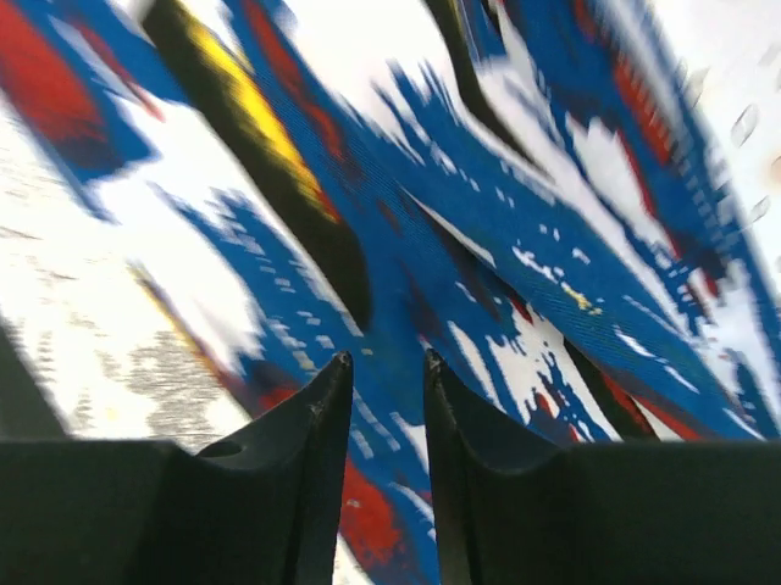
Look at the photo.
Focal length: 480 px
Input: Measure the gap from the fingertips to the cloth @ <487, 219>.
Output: It measures 2.3 in.
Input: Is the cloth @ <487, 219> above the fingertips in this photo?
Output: Yes.
